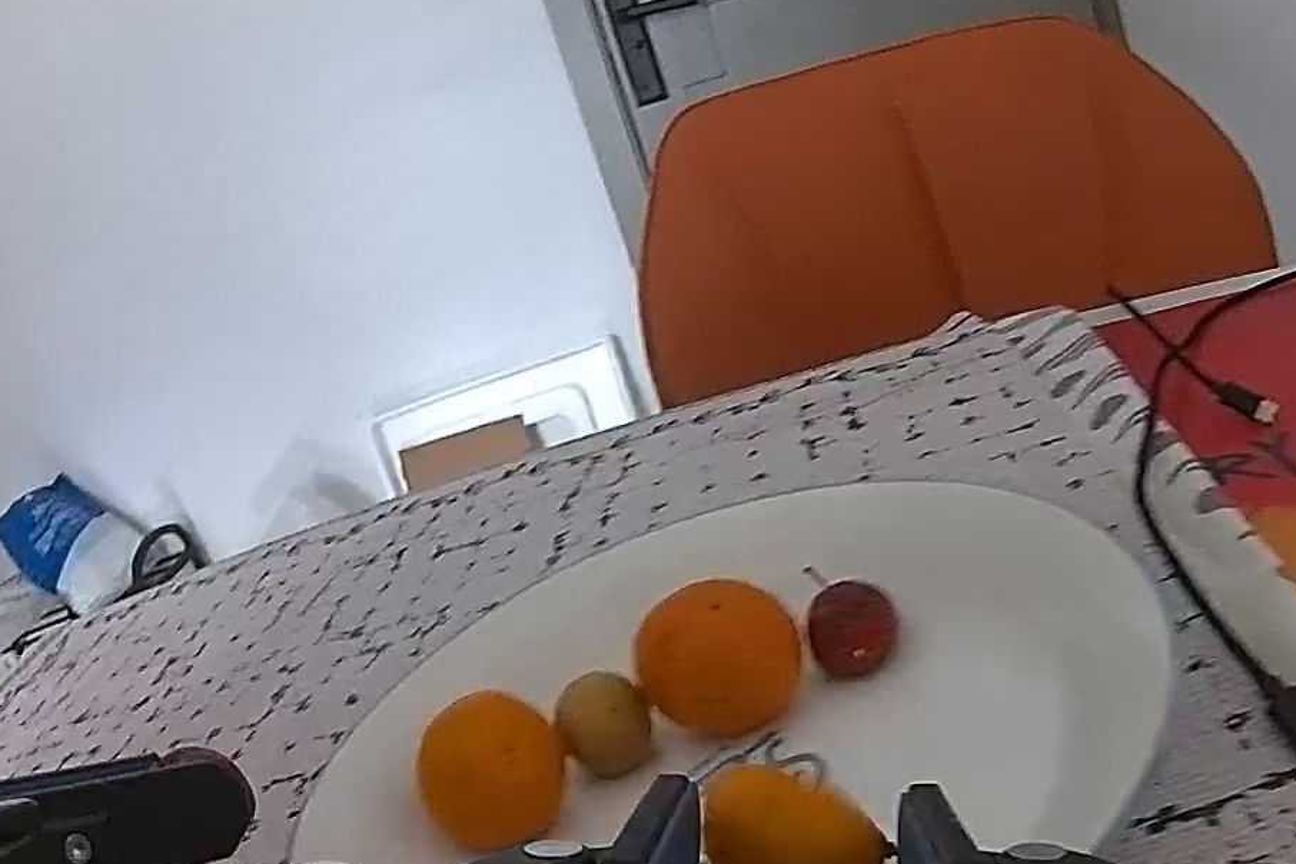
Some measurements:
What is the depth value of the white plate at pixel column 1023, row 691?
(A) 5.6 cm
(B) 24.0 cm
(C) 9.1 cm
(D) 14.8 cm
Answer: (B) 24.0 cm
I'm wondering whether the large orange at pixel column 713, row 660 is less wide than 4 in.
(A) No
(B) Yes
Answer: (B) Yes
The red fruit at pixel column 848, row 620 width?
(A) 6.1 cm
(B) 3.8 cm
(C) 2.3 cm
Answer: (C) 2.3 cm
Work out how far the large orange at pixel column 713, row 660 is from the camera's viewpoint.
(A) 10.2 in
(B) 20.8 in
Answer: (A) 10.2 in
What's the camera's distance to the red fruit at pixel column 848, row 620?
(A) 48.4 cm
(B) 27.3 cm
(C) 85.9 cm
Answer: (B) 27.3 cm
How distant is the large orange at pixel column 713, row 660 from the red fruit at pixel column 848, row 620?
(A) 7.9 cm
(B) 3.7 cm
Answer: (B) 3.7 cm
